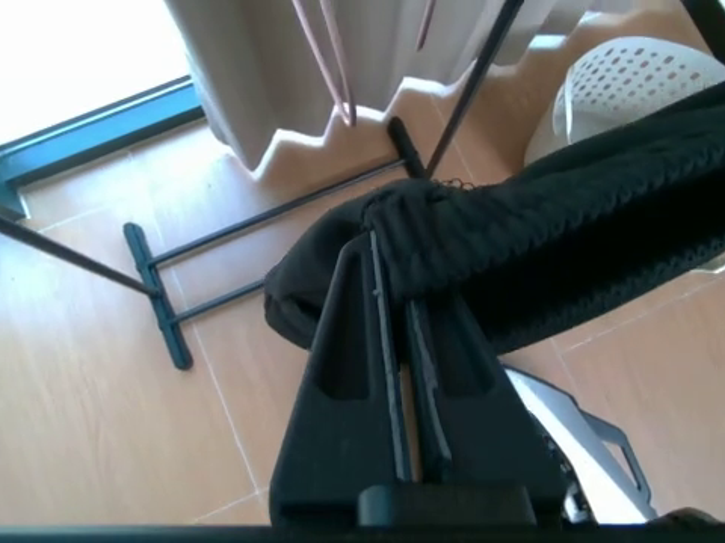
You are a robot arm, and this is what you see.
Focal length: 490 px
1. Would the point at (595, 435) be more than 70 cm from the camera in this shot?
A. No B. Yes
B
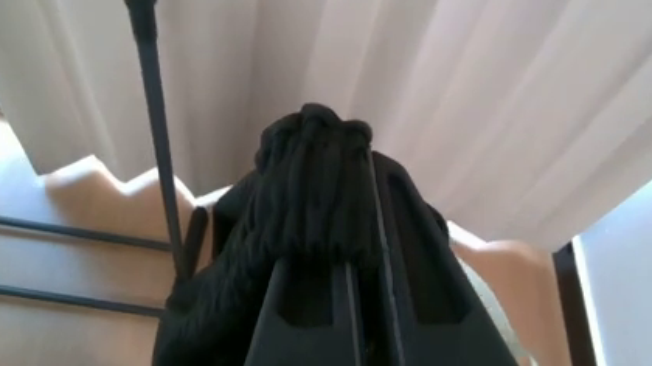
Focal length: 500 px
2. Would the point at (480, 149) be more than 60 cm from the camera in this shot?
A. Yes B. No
A
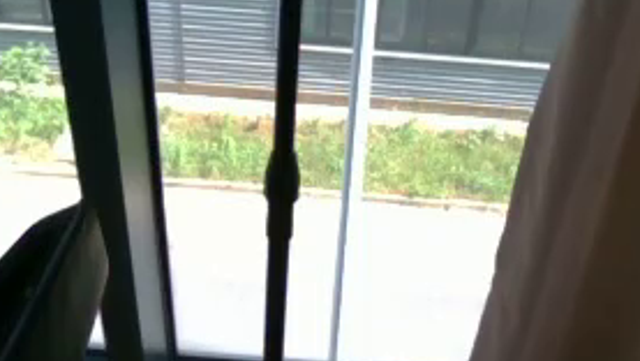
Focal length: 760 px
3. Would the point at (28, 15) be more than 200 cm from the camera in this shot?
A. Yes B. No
B
